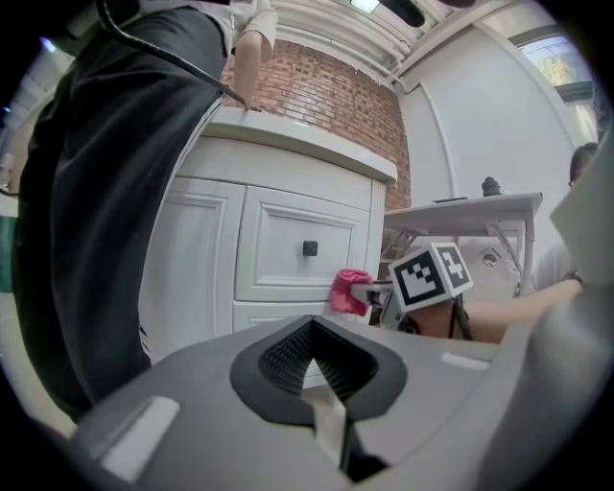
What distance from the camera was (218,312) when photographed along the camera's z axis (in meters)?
0.244

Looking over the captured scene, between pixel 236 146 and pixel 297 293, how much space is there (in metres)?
0.334

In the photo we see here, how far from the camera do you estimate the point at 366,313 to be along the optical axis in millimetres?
267

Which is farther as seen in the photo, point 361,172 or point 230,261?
point 361,172

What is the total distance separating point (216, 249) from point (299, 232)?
166 millimetres

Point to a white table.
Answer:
(461,206)

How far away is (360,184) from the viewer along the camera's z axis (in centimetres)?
33.9

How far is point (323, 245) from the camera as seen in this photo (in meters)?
0.315

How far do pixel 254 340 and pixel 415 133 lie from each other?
6.004ft

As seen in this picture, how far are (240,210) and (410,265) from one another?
287mm

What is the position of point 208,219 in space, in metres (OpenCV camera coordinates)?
(-0.186, -0.046, 0.237)

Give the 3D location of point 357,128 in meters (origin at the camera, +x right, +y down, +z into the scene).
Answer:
(0.371, -0.884, 0.898)

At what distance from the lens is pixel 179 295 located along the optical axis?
21.9 cm

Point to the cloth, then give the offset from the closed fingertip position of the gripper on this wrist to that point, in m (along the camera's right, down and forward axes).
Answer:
[346,290], offset (0.072, 0.043, 0.179)

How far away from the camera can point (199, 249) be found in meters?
0.233

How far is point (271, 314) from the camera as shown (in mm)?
280

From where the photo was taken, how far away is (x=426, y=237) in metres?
0.941

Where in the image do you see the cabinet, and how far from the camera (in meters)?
[288,239], 0.289 meters

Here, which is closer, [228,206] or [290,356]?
[290,356]

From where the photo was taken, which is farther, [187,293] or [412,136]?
[412,136]
